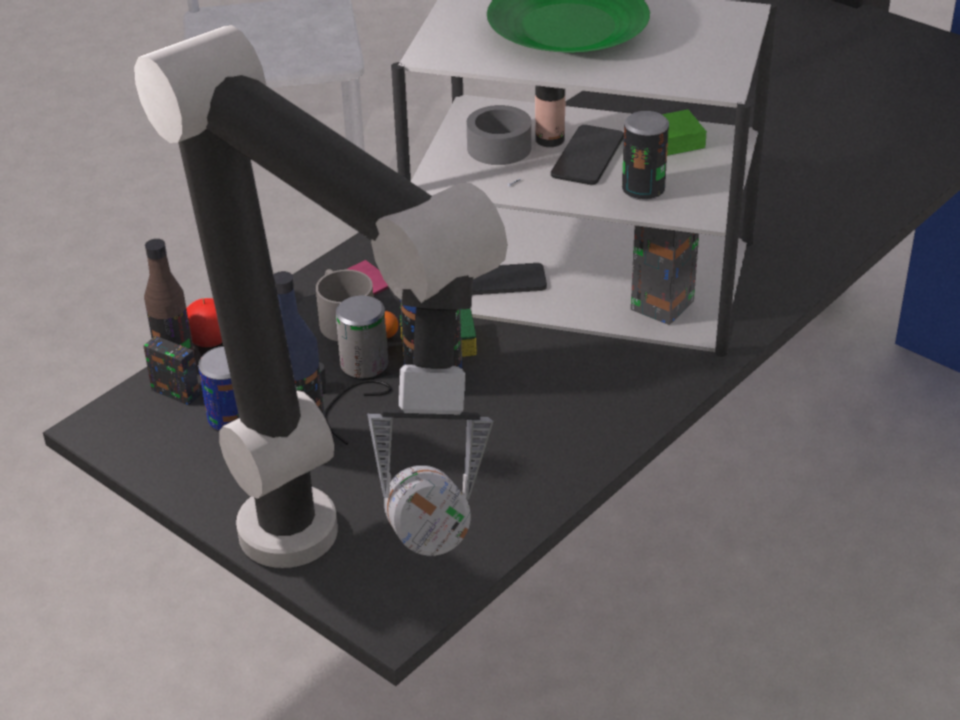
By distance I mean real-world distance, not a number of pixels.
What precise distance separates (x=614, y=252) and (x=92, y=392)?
155.1 cm

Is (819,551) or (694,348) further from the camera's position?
(819,551)

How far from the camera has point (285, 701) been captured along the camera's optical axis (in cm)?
307.8

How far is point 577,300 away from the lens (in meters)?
2.654

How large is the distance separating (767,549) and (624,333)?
0.957 metres

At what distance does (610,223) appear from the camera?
9.263ft

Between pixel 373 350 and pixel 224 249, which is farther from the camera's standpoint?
pixel 373 350

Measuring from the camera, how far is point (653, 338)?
257.3cm

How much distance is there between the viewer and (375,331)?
246.9cm

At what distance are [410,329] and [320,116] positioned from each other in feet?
8.018

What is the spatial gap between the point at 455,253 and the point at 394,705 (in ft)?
4.925

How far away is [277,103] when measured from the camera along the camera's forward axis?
1.838 m

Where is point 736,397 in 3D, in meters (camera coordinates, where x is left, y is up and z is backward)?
(-0.585, -0.085, -3.733)

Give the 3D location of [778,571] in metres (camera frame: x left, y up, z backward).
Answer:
(-0.603, -0.427, -3.311)

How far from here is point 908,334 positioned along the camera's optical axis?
12.547 feet

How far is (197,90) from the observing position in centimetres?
182.3

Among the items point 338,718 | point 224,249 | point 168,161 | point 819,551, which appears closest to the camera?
point 224,249
